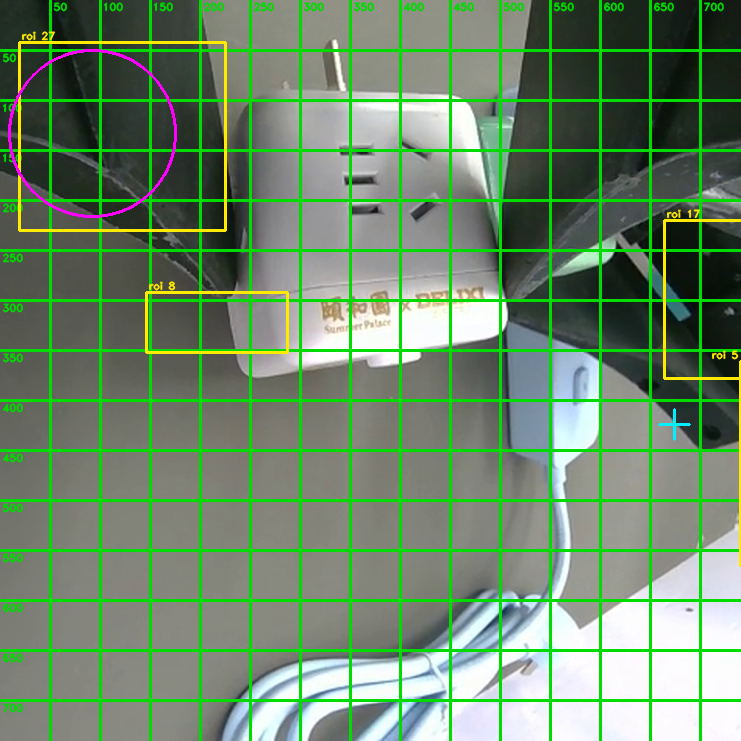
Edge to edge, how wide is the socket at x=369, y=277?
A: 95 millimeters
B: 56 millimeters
B
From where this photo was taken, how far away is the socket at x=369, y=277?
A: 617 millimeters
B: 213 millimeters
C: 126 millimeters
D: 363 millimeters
C
